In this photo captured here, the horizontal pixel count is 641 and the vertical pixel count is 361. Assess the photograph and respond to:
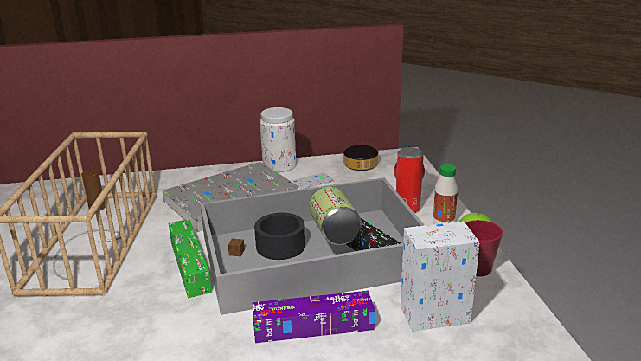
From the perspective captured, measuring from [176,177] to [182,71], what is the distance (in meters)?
0.315

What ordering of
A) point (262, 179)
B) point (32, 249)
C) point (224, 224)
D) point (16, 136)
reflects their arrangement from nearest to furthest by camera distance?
point (32, 249)
point (224, 224)
point (262, 179)
point (16, 136)

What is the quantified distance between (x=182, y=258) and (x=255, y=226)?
156mm

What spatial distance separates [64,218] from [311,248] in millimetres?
441

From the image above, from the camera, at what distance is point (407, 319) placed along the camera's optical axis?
1006 millimetres

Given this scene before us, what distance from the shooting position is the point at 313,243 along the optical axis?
1.225m

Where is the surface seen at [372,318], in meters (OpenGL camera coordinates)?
(0.081, -0.215, -0.983)

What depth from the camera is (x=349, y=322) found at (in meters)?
0.981

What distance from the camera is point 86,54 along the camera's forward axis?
5.244ft

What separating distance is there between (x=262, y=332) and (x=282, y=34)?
92.8cm

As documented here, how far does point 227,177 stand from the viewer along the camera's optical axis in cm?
144.1

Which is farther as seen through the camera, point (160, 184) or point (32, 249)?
point (160, 184)

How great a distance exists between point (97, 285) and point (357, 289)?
458 millimetres

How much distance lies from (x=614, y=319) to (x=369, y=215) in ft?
4.129

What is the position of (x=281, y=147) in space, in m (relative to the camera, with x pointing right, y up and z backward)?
(-0.091, 0.077, -1.490)

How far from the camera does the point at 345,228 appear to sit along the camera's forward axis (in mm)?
1123

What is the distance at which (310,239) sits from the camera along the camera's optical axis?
1239mm

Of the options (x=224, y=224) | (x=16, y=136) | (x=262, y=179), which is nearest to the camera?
(x=224, y=224)

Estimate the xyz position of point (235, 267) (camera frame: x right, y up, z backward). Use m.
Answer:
(-0.155, -0.158, -1.158)

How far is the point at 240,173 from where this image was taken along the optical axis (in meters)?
1.460

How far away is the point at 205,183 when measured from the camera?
4.642 feet

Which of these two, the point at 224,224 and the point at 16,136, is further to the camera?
the point at 16,136
